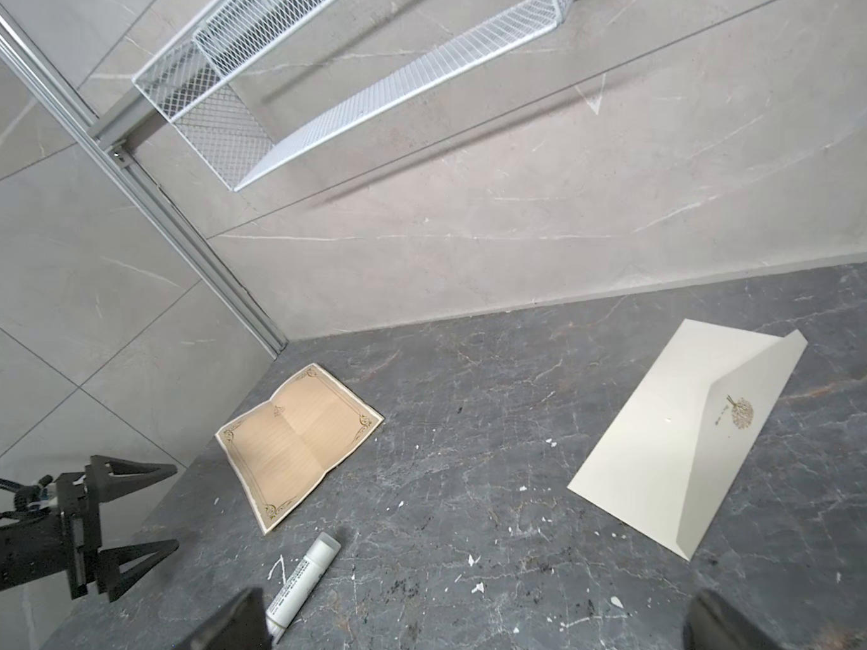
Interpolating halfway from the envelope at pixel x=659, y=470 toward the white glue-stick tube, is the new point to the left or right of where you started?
left
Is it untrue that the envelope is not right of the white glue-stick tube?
yes
